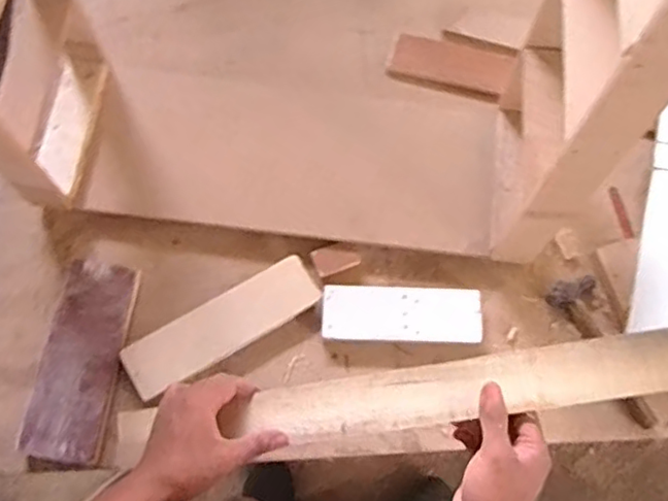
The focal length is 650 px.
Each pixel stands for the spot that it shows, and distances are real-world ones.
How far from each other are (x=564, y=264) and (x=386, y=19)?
1.338 ft

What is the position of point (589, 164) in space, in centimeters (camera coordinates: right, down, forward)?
(21.6, -7.3, 55.1)

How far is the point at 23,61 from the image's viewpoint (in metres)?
0.687

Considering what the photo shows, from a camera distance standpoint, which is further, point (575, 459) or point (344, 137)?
point (575, 459)

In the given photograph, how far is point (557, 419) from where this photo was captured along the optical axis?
75.0 cm

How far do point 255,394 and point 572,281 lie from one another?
40.2 cm

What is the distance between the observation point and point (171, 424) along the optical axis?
56.8cm

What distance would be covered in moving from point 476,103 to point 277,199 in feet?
0.944

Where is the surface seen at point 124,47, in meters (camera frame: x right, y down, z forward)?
(-0.278, -0.268, 0.862)

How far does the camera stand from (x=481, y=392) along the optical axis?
580 millimetres

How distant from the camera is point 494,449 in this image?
0.542 m

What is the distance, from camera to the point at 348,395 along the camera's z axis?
0.603 metres

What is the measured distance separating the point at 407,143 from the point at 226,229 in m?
0.257

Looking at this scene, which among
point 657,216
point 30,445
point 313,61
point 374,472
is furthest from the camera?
point 374,472

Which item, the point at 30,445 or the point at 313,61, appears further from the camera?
the point at 313,61

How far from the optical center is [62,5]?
69.9 cm

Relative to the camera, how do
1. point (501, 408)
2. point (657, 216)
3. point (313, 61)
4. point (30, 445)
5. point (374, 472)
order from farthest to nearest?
1. point (374, 472)
2. point (313, 61)
3. point (657, 216)
4. point (30, 445)
5. point (501, 408)

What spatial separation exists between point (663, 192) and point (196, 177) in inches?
22.85

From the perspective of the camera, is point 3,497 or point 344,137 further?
point 3,497

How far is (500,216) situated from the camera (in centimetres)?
77.9

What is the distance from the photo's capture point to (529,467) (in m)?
0.539

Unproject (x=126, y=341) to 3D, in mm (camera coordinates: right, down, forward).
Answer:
(-241, 106, 755)

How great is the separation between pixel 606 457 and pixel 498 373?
101.0 centimetres
